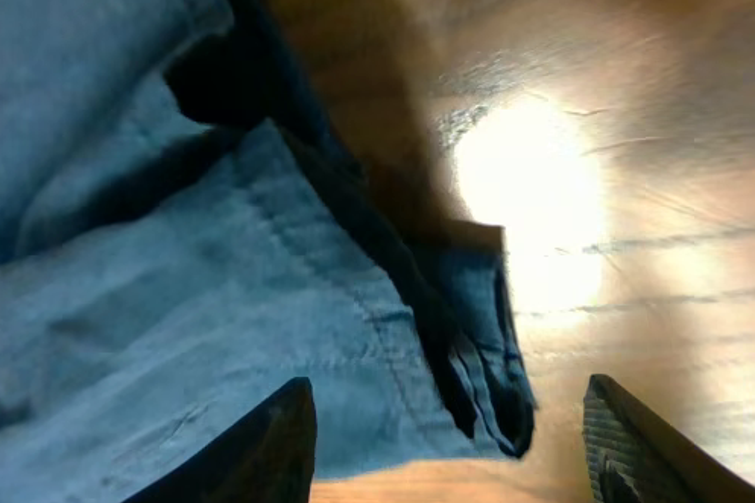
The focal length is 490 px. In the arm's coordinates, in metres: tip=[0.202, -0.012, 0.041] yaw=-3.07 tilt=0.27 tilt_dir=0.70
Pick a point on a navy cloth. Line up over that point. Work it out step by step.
Navy cloth: at (193, 272)
Going straight down, the gripper lands at: (490, 254)
Gap right in the picture ≈ -0.071 m
Gap up in the picture ≈ 0.004 m
Picture right, in the arm's axes = (cos(yaw), sin(yaw)) = (cos(-3.07), sin(-3.07)) = (-0.997, -0.072)
Picture up, in the arm's axes = (-sin(yaw), cos(yaw)) = (0.072, -0.997)
Move = gap right × picture right + gap up × picture up = -0.071 × (-0.997, -0.072) + 0.004 × (0.072, -0.997) = (0.071, 0.001) m
New position = tip + move = (0.202, -0.012) + (0.071, 0.001) = (0.273, -0.011) m
Length of the move = √(0.071² + 0.001²) = 0.071 m
Already lined up (within 0.02 m)? 0.071 ≥ 0.02, so no
